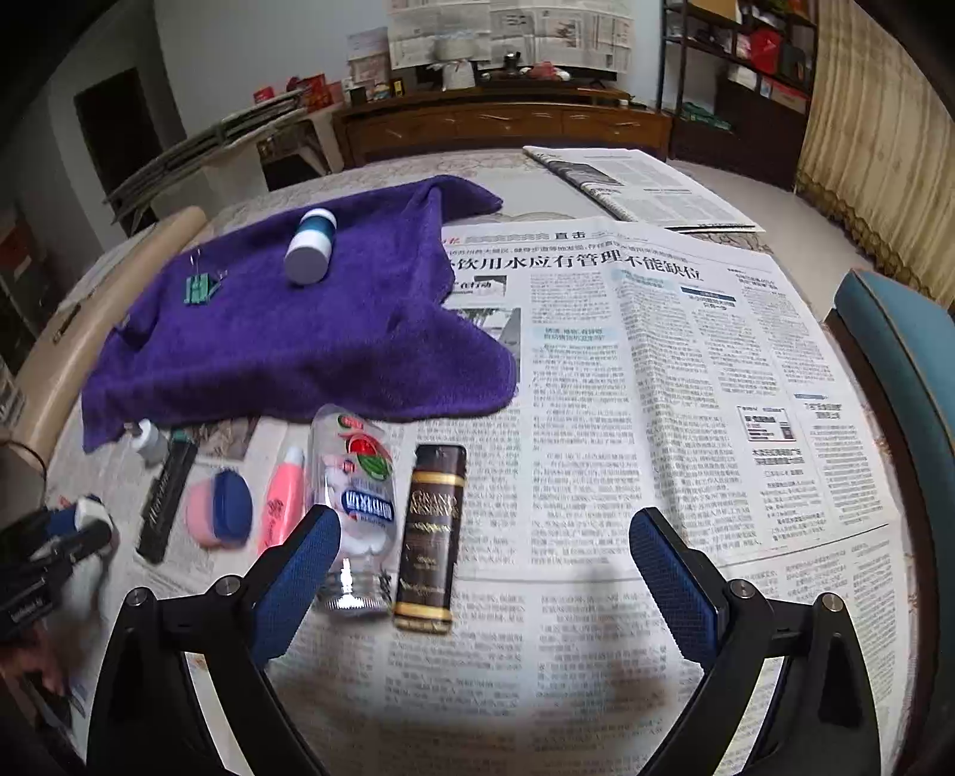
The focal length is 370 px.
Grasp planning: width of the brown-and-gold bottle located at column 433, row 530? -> 2.3 centimeters.
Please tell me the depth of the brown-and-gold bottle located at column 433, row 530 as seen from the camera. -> 13.8 centimeters.
